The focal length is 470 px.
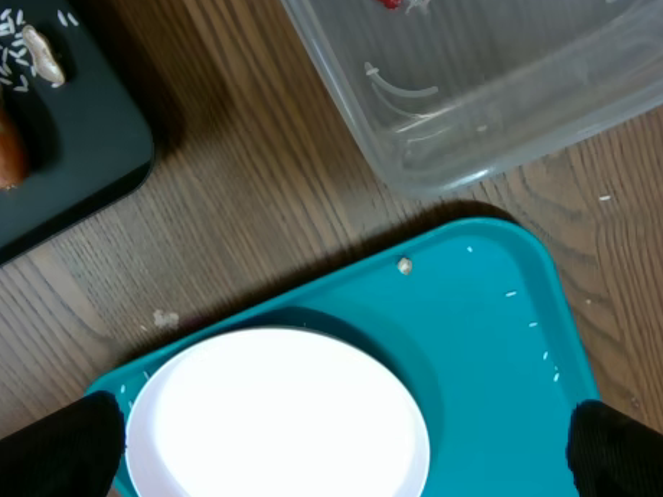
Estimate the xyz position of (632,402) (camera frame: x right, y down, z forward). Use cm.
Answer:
(20.2, 10.4, 30.3)

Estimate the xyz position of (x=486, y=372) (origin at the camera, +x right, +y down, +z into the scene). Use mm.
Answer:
(98, 78, 291)

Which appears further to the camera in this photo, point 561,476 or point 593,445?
point 561,476

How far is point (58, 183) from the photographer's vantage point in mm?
255

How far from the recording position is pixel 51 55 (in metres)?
0.23

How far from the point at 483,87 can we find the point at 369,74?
0.06 m

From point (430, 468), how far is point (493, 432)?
0.165 feet

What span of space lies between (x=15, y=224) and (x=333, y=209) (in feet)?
0.58

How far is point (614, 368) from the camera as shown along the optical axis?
295 millimetres

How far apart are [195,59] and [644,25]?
22.7 cm

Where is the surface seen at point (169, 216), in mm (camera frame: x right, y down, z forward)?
(-90, -18, 263)

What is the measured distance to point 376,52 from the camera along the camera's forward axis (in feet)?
0.77

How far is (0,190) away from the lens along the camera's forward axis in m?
0.26

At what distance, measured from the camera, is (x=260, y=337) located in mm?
274

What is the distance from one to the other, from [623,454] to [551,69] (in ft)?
0.70

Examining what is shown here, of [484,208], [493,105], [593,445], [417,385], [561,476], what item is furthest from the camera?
[561,476]

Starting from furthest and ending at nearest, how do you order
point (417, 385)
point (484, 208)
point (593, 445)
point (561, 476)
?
1. point (561, 476)
2. point (417, 385)
3. point (484, 208)
4. point (593, 445)

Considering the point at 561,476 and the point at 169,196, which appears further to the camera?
the point at 561,476

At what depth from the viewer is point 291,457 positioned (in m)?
0.31

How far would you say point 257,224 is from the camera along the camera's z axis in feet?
0.87

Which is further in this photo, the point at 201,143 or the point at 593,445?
the point at 201,143

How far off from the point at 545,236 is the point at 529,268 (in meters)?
0.02

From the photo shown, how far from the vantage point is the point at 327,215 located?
0.26 m
